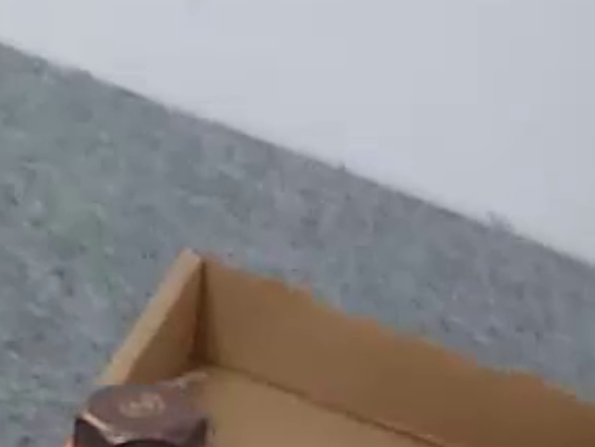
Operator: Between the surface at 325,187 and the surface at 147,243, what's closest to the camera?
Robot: The nearer one is the surface at 147,243.
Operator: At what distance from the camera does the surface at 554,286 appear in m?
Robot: About 0.406 m.
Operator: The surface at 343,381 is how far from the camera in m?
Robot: Around 0.311 m.
